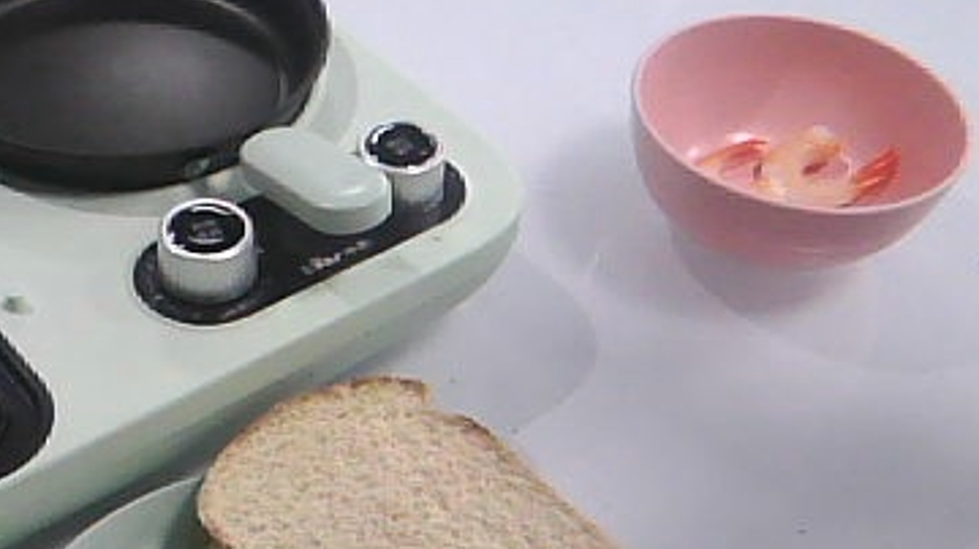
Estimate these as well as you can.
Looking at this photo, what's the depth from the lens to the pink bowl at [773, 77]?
Depth: 59.4 cm.
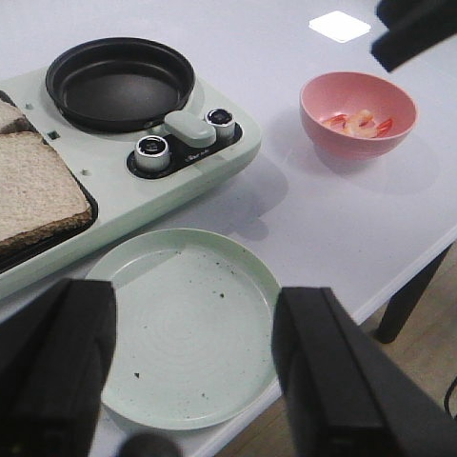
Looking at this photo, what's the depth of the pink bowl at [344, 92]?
Depth: 59.8 cm.
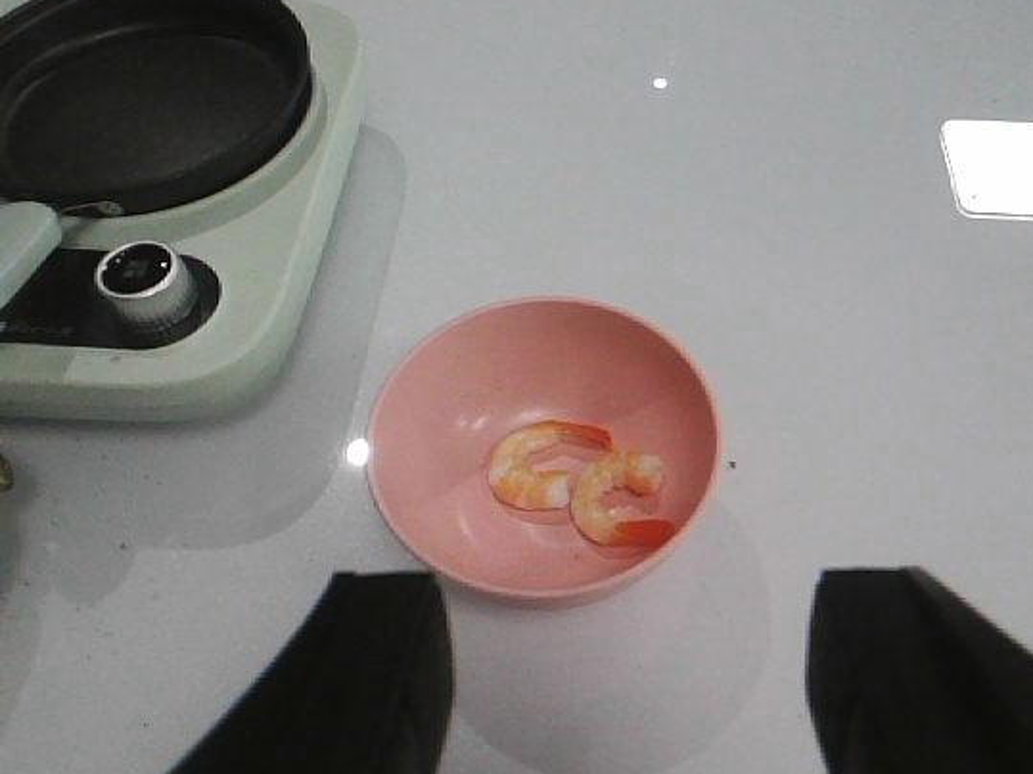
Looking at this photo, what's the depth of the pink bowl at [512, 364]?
Depth: 40.4 cm.
